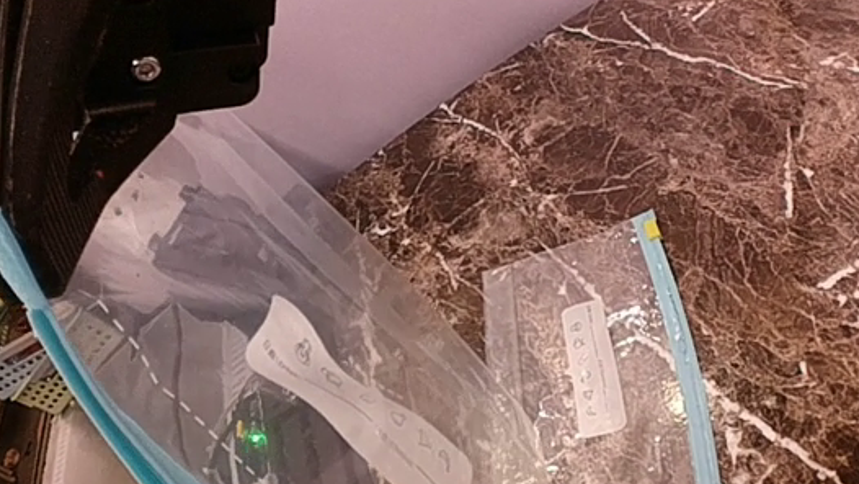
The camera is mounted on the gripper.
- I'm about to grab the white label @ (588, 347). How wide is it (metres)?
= 0.028
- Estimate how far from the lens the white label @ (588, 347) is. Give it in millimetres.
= 325
